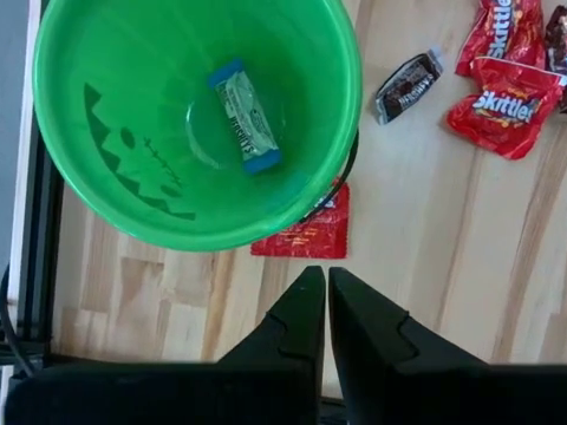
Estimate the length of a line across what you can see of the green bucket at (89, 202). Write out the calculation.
True size ≈ 16.5 cm
Edges: (38, 125), (357, 125)
Apparent size = 357 − 38 = 319 px
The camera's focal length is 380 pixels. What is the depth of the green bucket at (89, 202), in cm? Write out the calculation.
Distance from the camera = focal length × true size / apparent size = 380 × 16.5 / 319 = 19.7 cm
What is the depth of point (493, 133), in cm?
31.4
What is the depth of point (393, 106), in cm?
30.9
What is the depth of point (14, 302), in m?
0.34
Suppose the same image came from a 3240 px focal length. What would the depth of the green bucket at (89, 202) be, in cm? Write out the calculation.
Distance from the camera = focal length × true size / apparent size = 3240 × 16.5 / 319 = 167.6 cm
